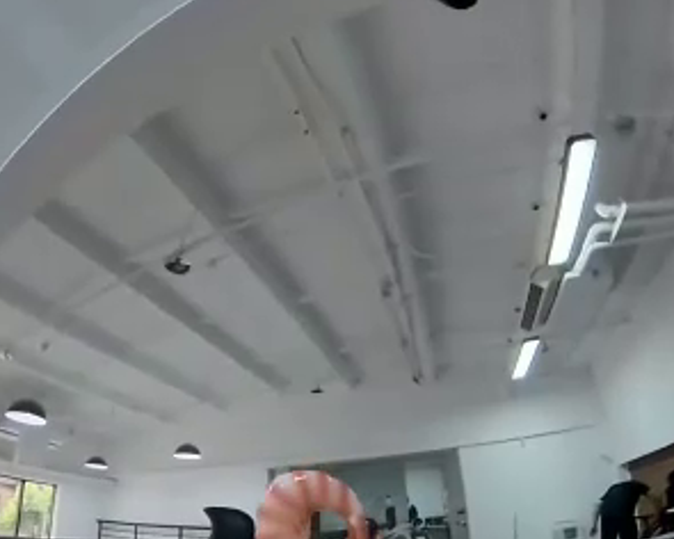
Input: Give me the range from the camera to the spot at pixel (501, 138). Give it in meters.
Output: Approx. 2.723 meters.
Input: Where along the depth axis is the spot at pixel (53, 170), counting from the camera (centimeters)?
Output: Approx. 102.5 centimeters.
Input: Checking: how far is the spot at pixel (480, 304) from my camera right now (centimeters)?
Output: Approx. 441.0 centimeters.
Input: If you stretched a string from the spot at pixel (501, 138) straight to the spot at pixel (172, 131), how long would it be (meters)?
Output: Approx. 2.495 meters.
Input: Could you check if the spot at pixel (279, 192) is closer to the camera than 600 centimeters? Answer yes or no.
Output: Yes.
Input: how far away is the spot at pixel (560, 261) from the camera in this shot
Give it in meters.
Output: Approx. 2.835 meters.
